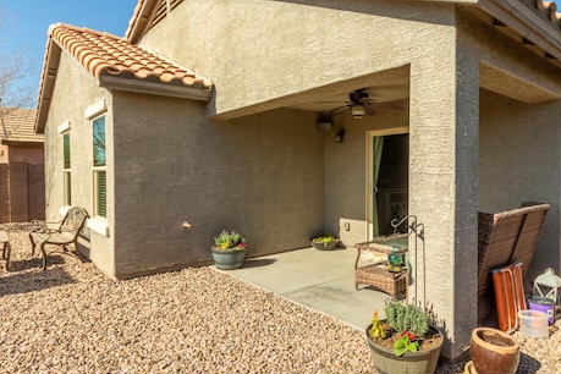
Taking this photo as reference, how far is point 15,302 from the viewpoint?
5.53 meters

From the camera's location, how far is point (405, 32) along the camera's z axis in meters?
3.51

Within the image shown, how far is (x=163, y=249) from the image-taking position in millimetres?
6716

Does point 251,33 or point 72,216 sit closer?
point 251,33

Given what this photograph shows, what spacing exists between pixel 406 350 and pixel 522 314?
6.52ft

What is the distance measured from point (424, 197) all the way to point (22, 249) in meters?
9.35

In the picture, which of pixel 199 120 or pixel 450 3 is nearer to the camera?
pixel 450 3

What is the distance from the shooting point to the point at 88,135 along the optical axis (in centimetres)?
793

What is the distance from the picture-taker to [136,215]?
6.45 metres

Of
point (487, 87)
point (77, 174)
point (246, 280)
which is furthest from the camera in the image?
point (77, 174)

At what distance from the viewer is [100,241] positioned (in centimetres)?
702

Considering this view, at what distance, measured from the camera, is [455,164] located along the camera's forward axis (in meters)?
3.16

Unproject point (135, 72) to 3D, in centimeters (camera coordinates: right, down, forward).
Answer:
(-234, -187, 632)

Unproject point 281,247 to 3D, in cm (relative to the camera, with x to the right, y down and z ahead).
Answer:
(6, 132, 818)

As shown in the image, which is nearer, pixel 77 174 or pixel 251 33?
pixel 251 33

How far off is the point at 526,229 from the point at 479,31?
2.42m

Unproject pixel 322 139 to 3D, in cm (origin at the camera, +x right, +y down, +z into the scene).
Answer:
(103, -114, 882)

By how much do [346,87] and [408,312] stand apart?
2.74 m

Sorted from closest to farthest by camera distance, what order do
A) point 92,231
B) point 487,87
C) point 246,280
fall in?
point 487,87
point 246,280
point 92,231

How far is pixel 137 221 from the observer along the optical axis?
21.2ft

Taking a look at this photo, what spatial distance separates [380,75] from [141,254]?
491cm

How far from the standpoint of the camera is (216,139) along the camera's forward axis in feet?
23.6

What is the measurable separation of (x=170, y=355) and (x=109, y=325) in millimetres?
1209
